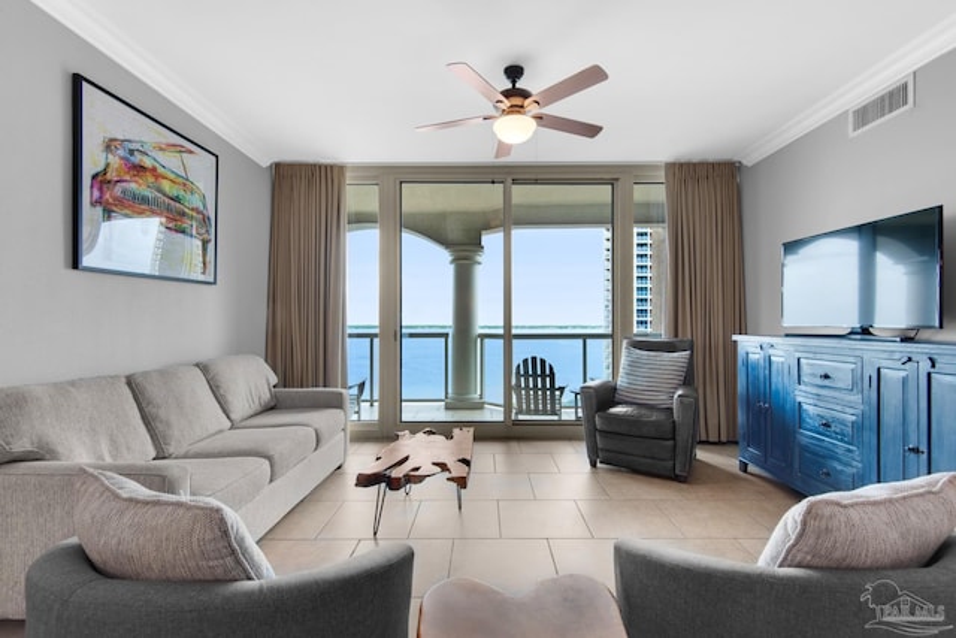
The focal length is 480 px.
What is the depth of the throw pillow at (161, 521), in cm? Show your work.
Endpoints: (72, 517), (273, 570)
Real size ~ 37.8 cm
Size in the image = sqrt((273 - 72)**2 + (570 - 517)**2) = 208 px
Depth = focal length * real size / size in the image = 480 * 37.8 / 208 = 87.2 cm
